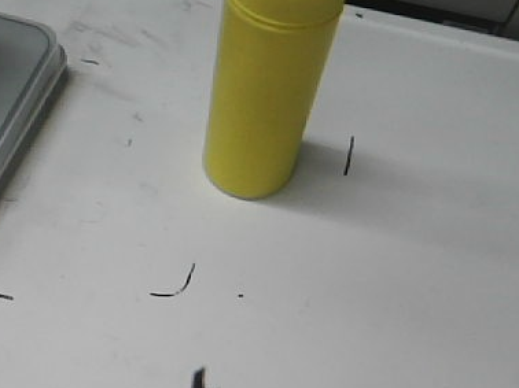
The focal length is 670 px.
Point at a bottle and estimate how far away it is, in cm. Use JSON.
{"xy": [284, 0], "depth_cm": 32.2}
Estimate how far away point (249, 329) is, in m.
0.410
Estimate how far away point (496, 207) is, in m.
0.468
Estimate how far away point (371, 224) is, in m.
0.456
